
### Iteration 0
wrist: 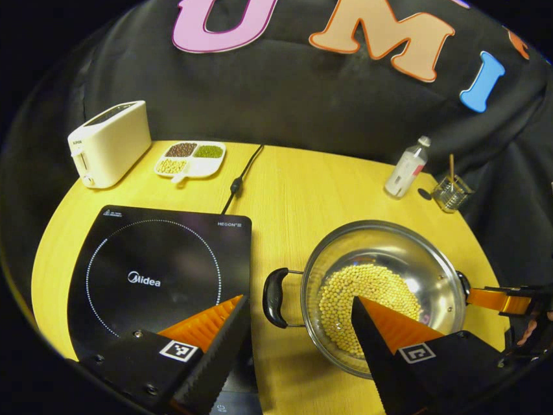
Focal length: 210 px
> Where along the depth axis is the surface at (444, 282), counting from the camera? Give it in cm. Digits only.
22.1

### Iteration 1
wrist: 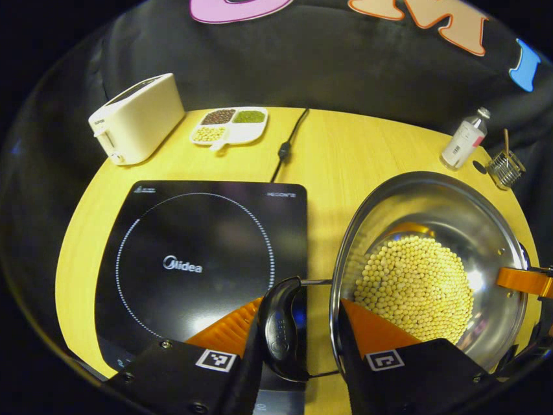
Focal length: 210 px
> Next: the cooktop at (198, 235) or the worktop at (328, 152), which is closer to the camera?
cooktop
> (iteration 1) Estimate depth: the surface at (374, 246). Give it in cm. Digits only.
19.1
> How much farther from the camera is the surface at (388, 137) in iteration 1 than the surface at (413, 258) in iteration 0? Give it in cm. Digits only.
11.5
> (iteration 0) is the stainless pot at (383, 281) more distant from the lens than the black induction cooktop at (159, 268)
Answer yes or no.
Yes
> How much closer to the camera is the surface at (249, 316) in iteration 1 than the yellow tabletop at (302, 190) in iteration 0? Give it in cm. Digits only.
30.5
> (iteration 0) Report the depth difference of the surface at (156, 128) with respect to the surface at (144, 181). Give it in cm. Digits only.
9.8
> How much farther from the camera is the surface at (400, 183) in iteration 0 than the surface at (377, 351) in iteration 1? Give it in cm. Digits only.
33.8
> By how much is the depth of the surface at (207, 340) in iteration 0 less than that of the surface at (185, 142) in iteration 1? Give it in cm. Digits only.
31.1
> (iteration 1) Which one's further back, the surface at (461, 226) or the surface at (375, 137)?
surface at (375, 137)
